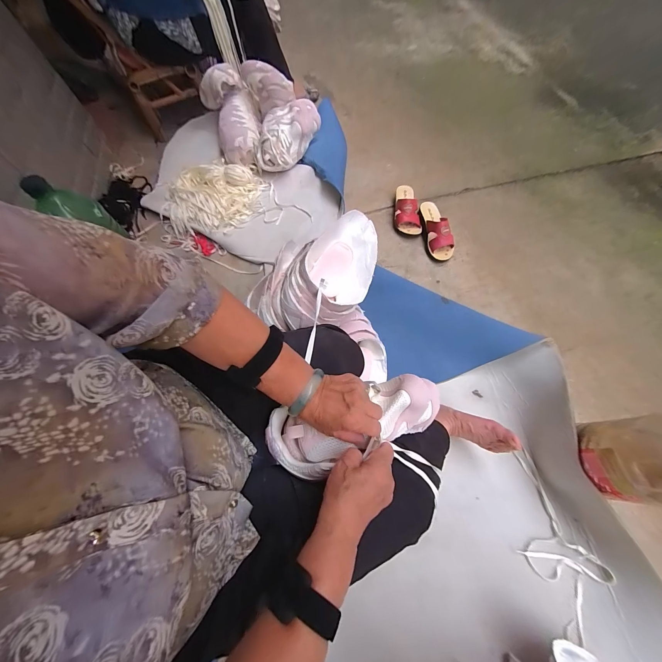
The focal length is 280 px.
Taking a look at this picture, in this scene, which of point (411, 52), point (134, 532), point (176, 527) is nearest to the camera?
point (134, 532)

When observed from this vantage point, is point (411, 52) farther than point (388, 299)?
Yes

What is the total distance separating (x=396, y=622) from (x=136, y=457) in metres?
0.667

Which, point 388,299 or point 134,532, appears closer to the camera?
point 134,532

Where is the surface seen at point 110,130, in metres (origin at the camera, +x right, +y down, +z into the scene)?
(-0.982, -0.893, 1.241)

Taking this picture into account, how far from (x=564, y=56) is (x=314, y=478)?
215.7cm

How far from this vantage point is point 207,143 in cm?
111.8

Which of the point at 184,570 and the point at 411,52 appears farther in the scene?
the point at 411,52

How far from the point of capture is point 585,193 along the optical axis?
1.020 metres

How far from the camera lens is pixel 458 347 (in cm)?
71.7

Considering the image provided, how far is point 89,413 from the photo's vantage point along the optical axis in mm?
180

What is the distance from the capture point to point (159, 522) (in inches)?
7.34

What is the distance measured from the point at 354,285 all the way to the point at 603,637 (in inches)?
34.17

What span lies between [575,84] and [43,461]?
2.163 meters

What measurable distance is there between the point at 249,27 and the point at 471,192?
1.022 metres

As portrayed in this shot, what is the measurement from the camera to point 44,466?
0.480 ft

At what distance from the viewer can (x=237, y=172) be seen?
1.013 m

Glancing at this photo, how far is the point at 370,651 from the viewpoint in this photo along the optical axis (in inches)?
21.01

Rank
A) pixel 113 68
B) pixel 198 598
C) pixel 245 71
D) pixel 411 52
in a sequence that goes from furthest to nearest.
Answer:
1. pixel 411 52
2. pixel 113 68
3. pixel 245 71
4. pixel 198 598

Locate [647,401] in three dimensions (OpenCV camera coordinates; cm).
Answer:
(80.9, 18.1, 71.3)

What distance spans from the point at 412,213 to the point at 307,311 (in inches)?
24.21

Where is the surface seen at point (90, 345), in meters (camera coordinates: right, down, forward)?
(-0.155, 0.009, 0.180)

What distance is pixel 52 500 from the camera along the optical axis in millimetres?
147
